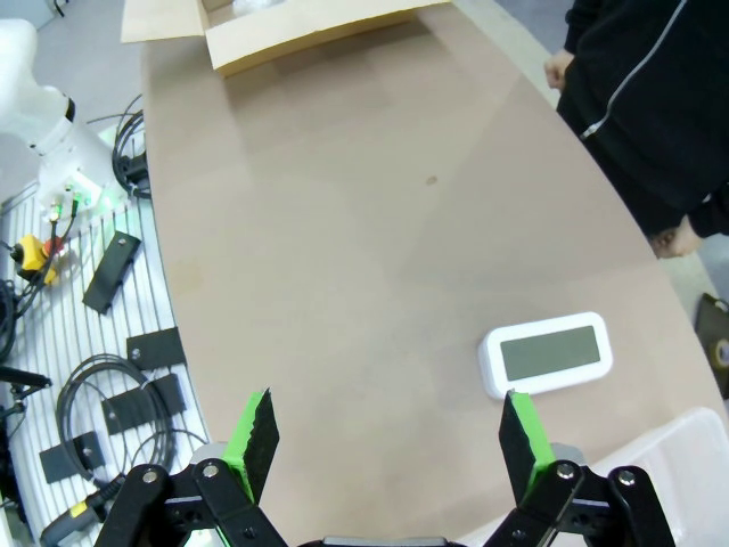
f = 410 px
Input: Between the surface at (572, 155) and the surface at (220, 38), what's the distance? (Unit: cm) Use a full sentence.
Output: The distance of the surface at (572, 155) from the surface at (220, 38) is about 52.3 centimeters.
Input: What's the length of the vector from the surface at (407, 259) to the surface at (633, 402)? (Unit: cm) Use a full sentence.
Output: A string stretched from the surface at (407, 259) to the surface at (633, 402) would measure 32.6 centimeters.
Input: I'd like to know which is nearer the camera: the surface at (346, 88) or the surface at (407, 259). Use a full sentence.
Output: Looking at the surface at (346, 88) and the surface at (407, 259), what sits nearer the lens is the surface at (407, 259).
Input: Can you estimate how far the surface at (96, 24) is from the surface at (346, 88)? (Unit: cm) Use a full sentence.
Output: The straight-line distance between the surface at (346, 88) and the surface at (96, 24) is 294.6 centimeters.
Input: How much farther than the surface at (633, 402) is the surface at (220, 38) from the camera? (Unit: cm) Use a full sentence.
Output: With the surface at (633, 402) set to zero depth, the surface at (220, 38) sits at 8.2 centimeters.
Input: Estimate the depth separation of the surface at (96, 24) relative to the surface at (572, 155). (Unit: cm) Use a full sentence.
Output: The front-to-back separation from the surface at (572, 155) back to the surface at (96, 24) is 160.0 centimeters.
